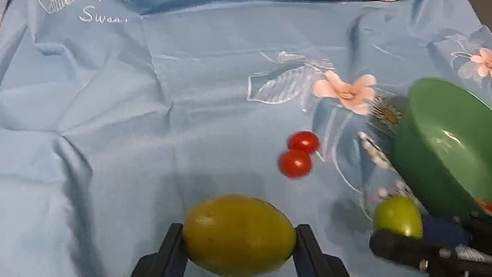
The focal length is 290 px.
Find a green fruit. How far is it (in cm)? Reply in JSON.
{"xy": [233, 236], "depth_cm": 9.9}
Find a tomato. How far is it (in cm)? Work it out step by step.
Position in the image: (295, 163)
Edge pixels: (278, 163), (311, 163)
Size in the image = 311 - 278 = 33 px
Physical size ≈ 3.1 cm
Depth = focal length * physical size / size in the image = 290 * 3.1 / 33 = 27.2 cm
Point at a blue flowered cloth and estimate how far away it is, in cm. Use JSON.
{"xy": [128, 94], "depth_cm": 26.3}
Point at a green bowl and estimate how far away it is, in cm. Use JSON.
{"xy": [455, 152], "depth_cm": 31.5}
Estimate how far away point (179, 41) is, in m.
0.378
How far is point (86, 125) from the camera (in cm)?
23.3
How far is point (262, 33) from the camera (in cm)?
42.1
